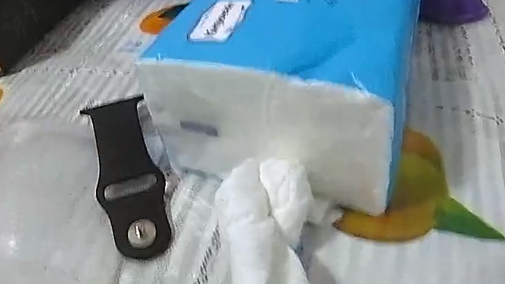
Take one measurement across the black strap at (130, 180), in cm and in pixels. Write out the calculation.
True span: about 2.8 cm
Edge pixels: (96, 189), (163, 173)
Apparent span = sqrt((163 - 96)^2 + (189 - 173)^2) = 69 px
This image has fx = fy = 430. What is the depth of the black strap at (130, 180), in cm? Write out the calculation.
Depth = focal length * true span / apparent span = 430 * 2.8 / 69 = 17.4 cm
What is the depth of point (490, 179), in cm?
15.6
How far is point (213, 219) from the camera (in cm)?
15.9
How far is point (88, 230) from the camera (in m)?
0.162
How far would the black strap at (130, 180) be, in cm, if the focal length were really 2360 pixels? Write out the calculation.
Depth = focal length * true span / apparent span = 2360 * 2.8 / 69 = 95.8 cm
